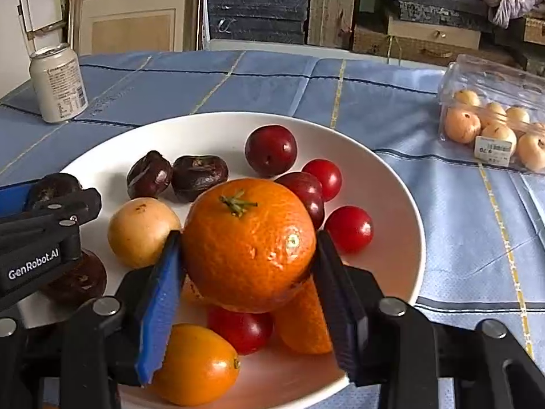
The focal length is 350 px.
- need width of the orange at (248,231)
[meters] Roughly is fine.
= 0.04
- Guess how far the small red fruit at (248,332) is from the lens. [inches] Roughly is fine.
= 6
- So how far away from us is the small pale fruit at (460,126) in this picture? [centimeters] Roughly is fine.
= 31
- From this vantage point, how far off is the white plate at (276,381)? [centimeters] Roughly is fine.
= 13
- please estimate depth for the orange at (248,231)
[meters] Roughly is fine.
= 0.10
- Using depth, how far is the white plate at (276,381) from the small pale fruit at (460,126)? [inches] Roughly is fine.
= 12
